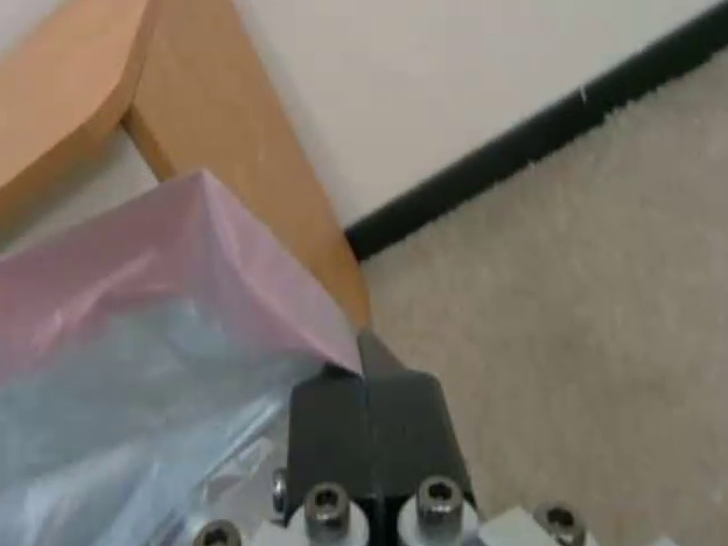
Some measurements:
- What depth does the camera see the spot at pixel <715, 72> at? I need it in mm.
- Approx. 777 mm
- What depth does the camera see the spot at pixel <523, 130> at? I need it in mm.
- Approx. 807 mm
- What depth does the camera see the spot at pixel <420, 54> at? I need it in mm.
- Approx. 725 mm
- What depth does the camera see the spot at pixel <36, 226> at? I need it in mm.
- Approx. 361 mm
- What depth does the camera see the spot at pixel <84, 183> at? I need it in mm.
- Approx. 352 mm
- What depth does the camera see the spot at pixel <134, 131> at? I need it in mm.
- Approx. 341 mm
